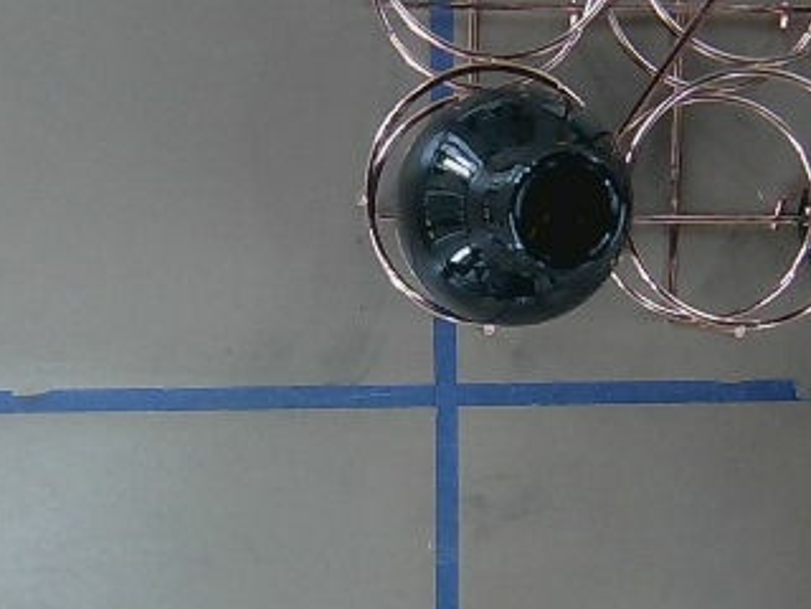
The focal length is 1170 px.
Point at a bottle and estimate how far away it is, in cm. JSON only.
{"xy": [510, 191], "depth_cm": 25.3}
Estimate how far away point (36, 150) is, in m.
0.496
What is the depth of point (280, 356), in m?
0.506
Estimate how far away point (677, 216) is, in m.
0.496
